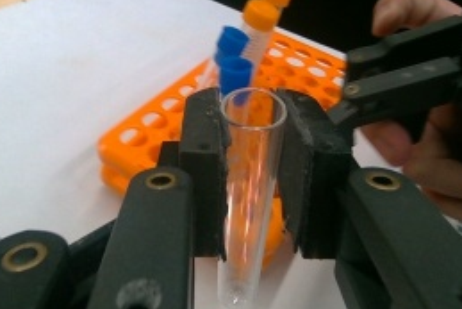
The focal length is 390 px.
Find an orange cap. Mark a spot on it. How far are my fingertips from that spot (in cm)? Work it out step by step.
Where the fingertips would meet: at (243, 138), depth ≈ 11.2 cm
Orange cap: at (259, 13), depth ≈ 23.1 cm
Ahead = object depth - fingertip depth = 23.1 - 11.2 = 11.9 cm
Right of the fingertips ≈ 2.1 cm
Down from the fingertips ≈ -6.7 cm
Distance = √(ahead² + right² + down²) = √(11.9² + 2.1² + (-6.7)²) = 13.8 cm
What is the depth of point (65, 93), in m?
0.339
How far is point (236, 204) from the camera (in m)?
0.094
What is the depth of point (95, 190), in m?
0.266
